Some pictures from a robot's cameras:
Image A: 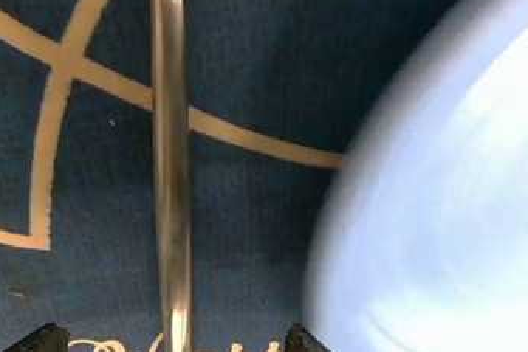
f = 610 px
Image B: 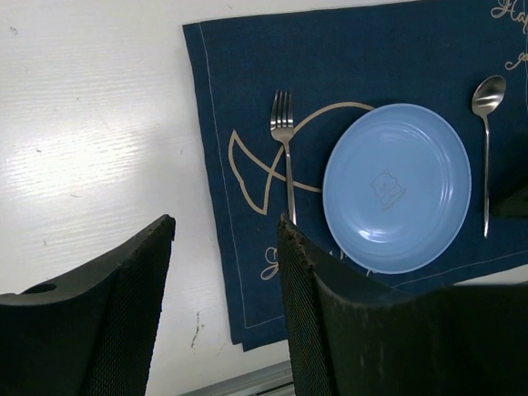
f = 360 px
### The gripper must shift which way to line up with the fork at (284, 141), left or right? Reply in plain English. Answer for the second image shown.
With respect to the fingers, the fork at (284, 141) is located on the right.

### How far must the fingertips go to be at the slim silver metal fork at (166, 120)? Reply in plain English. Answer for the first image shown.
Straight-line range from the fingertips to the slim silver metal fork at (166, 120): 53mm.

